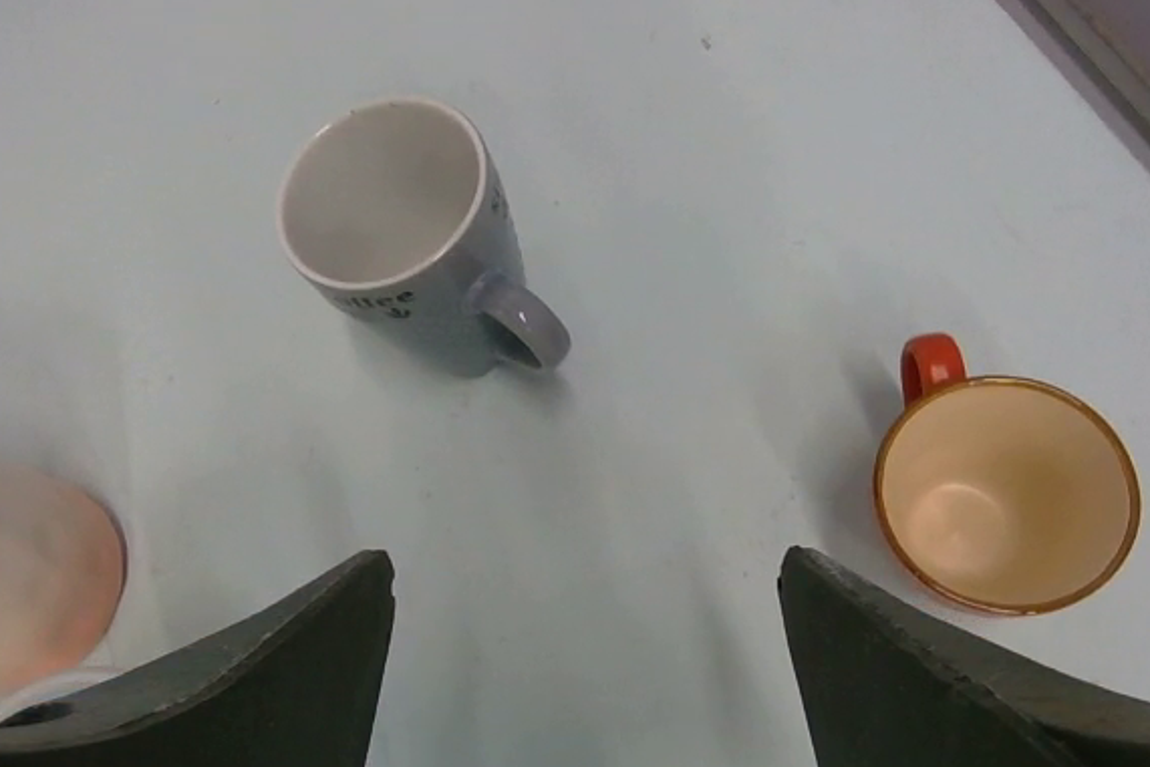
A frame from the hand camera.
> Given that the yellow mug near (1005, 484) won't move, must the white mug near (395, 224) go left or right to reach it?
right
> Is the white mug near (395, 224) less than 3.6 cm wide?
No
> To get to the yellow mug near (1005, 484), what vertical direction in the photo does the white mug near (395, 224) need to move in?
down
